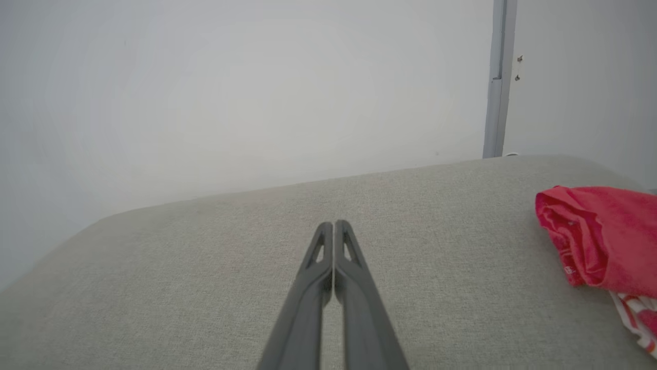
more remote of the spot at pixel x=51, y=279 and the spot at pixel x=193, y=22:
the spot at pixel x=193, y=22
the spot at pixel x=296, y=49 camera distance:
0.536 m
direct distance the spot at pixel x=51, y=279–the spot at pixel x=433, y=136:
0.803 m
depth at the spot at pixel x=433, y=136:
0.607 m
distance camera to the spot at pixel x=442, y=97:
0.562 m
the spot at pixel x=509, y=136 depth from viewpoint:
0.592 m
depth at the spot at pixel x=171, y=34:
0.526 m
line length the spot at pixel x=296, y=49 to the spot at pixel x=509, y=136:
0.532 m
